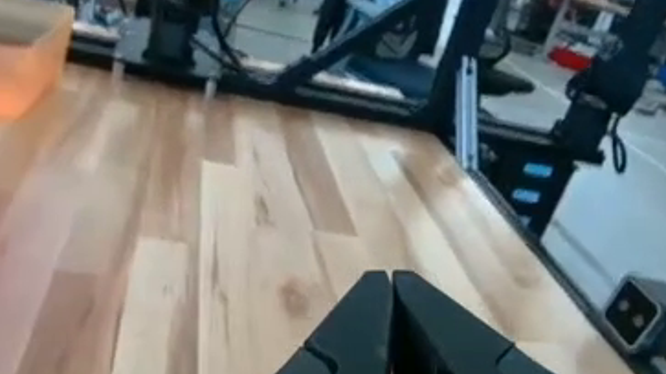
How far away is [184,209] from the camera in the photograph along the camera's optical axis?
47.4 cm

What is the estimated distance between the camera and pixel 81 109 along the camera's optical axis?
1.940 feet

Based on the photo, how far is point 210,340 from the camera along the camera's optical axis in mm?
351

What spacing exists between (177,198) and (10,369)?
0.694 ft

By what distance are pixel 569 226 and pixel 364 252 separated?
2682 mm

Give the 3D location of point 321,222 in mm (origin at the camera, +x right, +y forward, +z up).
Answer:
(-9, 516, -31)

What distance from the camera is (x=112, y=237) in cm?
41.6

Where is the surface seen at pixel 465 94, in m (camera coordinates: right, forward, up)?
(0.173, 0.777, 0.121)

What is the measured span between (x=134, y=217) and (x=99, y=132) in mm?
149

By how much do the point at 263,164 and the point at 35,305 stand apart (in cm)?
28.4

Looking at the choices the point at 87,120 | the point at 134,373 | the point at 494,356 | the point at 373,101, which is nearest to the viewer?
the point at 494,356

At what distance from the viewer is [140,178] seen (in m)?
0.50

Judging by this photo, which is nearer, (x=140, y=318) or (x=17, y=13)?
(x=140, y=318)

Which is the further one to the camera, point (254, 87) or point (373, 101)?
point (373, 101)

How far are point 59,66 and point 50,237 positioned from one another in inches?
12.77

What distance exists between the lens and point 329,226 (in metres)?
0.51

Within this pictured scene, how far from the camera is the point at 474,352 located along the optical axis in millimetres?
73

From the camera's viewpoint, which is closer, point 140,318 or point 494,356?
point 494,356

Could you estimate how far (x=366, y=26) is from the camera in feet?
2.44

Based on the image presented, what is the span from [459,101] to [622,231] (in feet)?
8.61

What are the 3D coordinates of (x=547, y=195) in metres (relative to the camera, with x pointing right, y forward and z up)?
(0.324, 0.889, -0.013)

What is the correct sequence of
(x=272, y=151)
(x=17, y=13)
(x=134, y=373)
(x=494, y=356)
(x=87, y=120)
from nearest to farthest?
(x=494, y=356), (x=134, y=373), (x=87, y=120), (x=272, y=151), (x=17, y=13)

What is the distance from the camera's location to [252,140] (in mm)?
639
